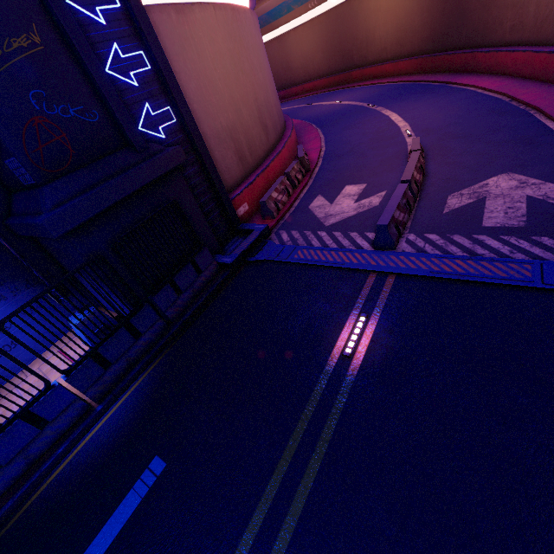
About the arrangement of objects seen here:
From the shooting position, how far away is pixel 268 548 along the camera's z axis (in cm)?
394

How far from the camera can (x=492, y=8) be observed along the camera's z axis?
1741 centimetres

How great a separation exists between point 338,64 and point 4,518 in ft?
150

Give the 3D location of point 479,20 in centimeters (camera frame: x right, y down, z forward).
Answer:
(1368, -1730, 1867)

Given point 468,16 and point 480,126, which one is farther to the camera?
point 468,16

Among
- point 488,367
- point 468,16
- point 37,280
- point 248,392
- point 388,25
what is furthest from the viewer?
point 388,25

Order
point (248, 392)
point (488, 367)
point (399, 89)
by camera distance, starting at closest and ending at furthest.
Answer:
point (488, 367)
point (248, 392)
point (399, 89)

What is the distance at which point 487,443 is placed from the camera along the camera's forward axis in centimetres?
405

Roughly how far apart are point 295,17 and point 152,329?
149ft

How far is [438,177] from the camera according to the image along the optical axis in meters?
10.4

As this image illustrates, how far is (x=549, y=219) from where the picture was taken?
703 cm

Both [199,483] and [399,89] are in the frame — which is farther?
[399,89]

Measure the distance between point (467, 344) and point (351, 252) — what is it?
13.1 ft

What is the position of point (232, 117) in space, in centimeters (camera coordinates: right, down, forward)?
(-197, -706, 1225)

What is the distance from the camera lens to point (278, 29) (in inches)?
1544

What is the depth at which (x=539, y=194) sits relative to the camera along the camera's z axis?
7867 mm

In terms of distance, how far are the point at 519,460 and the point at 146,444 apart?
254 inches

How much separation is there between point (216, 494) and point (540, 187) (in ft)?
37.0

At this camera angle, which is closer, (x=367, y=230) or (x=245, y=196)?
(x=367, y=230)

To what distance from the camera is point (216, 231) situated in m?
11.0

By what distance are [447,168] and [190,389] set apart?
11774 millimetres

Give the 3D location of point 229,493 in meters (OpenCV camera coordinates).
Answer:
(-0.79, 3.61, 4.62)

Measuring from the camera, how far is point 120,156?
307 inches
